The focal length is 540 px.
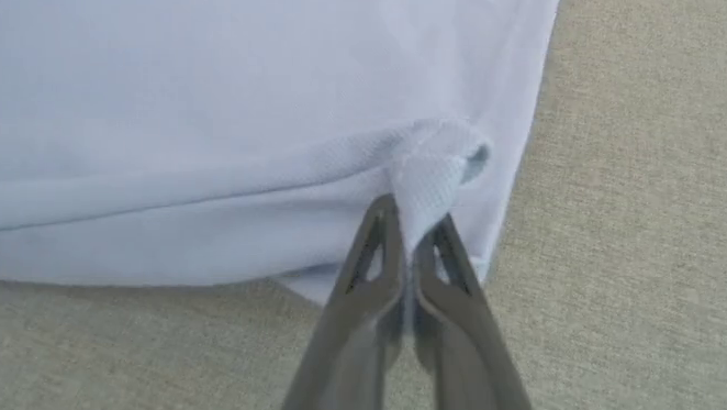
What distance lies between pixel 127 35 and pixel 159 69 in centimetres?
3.0

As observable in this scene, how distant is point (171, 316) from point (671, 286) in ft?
0.53

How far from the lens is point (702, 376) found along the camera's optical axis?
6.26 inches

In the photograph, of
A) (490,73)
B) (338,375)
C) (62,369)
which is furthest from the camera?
(490,73)

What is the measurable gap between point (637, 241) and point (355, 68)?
0.13 metres

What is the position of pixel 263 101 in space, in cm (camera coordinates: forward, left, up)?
(22.0, 4.0, 4.2)

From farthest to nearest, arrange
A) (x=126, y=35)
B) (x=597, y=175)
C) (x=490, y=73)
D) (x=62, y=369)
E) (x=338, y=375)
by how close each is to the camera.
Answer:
(x=126, y=35) → (x=490, y=73) → (x=597, y=175) → (x=62, y=369) → (x=338, y=375)

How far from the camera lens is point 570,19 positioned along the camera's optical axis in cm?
24.9

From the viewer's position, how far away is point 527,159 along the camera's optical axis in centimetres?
20.3

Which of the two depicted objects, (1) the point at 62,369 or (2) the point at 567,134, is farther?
(2) the point at 567,134

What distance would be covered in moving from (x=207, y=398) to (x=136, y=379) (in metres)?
0.02

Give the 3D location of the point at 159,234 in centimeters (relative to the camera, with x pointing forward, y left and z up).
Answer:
(17.3, 6.3, -0.9)

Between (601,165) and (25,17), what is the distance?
27.0cm

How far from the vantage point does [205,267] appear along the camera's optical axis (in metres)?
0.17

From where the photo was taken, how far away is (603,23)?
0.813 feet

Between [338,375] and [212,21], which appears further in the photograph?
[212,21]

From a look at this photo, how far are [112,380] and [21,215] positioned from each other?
63mm

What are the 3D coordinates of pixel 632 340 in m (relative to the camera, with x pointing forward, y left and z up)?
(0.165, -0.083, -0.041)

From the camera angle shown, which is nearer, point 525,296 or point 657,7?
point 525,296

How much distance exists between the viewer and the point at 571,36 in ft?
0.79

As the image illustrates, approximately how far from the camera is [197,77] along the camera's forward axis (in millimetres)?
230

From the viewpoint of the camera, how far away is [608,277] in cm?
17.7

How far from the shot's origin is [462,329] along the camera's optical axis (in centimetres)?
7.6
